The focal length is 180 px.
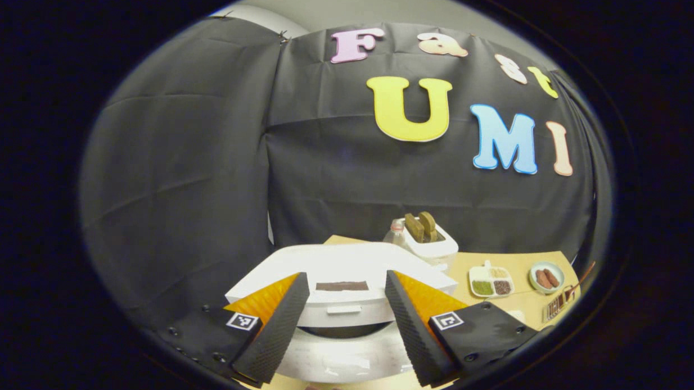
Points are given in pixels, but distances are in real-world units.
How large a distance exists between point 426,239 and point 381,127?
50.3 centimetres

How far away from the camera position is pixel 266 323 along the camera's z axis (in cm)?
6.4

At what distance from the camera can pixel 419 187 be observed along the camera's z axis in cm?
67.2

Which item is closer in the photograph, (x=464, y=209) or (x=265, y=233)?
(x=464, y=209)

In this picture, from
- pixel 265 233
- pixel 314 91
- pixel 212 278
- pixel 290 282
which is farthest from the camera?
pixel 265 233

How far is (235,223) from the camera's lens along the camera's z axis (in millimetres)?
672

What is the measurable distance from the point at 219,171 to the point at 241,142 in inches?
7.40

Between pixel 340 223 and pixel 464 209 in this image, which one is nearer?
pixel 464 209

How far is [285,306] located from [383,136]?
707 millimetres

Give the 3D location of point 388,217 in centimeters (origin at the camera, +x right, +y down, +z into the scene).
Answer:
(17.6, 10.8, 73.3)

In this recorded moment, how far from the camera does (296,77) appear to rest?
72.6 cm

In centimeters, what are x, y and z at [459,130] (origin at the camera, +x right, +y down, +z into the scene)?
(45.2, -29.7, 57.5)

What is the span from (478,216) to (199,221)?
113.4 centimetres

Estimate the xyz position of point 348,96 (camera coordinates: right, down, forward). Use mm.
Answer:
(6, -489, 679)

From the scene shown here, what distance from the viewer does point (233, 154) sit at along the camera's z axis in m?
0.65

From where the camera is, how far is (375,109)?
0.66m

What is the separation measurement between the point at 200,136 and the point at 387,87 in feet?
2.60

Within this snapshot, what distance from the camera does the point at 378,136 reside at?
0.68 m

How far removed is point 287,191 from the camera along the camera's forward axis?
0.86 meters

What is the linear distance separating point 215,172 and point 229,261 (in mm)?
436

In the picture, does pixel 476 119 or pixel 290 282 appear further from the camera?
pixel 476 119

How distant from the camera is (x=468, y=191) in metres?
0.61

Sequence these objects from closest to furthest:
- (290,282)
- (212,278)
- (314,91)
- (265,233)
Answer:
(290,282)
(212,278)
(314,91)
(265,233)
